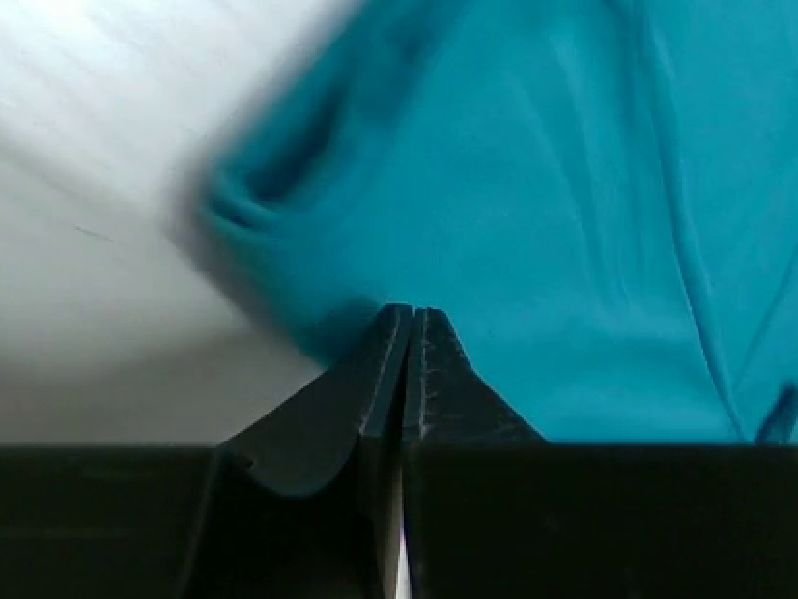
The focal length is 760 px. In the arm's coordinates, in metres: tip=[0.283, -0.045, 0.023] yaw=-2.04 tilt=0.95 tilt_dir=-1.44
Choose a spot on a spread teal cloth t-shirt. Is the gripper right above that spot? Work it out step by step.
Spread teal cloth t-shirt: pixel (706, 116)
Where the gripper would land: (367, 304)
Offset right in the image ≈ 0.151 m
Offset up in the image ≈ 0.012 m
Image right, in the arm's axes = (cos(yaw), sin(yaw)) = (cos(-2.04), sin(-2.04)) = (-0.452, -0.892)
Image up, in the arm's axes = (-sin(yaw), cos(yaw)) = (0.892, -0.452)
Move = offset right × image right + offset up × image up = 0.151 × (-0.452, -0.892) + 0.012 × (0.892, -0.452) = (-0.058, -0.140) m
New position = tip + move = (0.283, -0.045) + (-0.058, -0.140) = (0.225, -0.185) m
Distance to move = √((-0.058)² + (-0.140)²) = 0.152 m
Lined up (within 0.02 m)? 0.152 ≥ 0.02, so no
